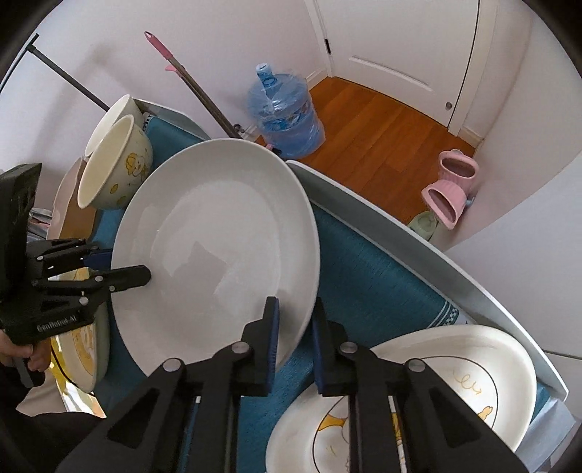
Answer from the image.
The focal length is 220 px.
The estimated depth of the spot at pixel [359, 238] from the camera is 11.8 cm.
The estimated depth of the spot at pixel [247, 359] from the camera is 7.0 cm.
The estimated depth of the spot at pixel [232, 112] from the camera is 82.2 cm.
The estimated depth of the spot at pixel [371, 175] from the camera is 82.5 cm.
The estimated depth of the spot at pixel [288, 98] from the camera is 64.6 cm.
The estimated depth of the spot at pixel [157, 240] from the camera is 15.3 cm.
